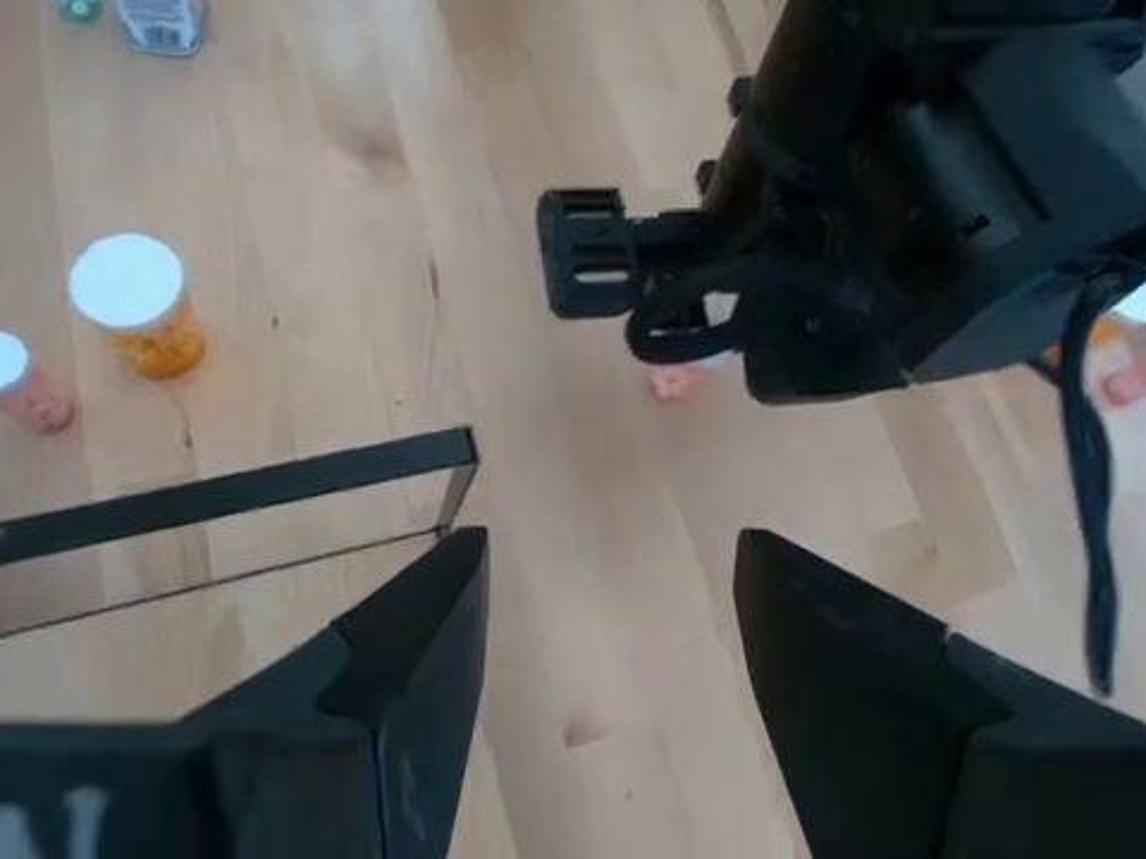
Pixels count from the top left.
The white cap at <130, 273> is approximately 45 mm in width.
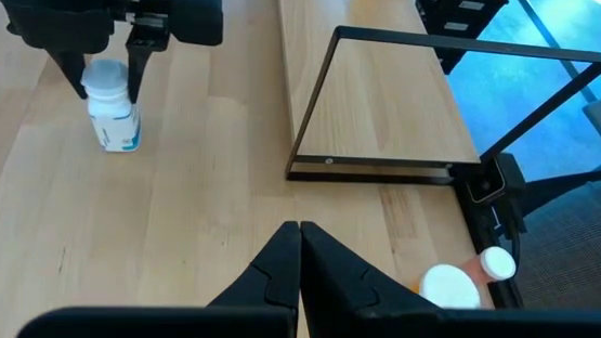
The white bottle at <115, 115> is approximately 36 mm in width.
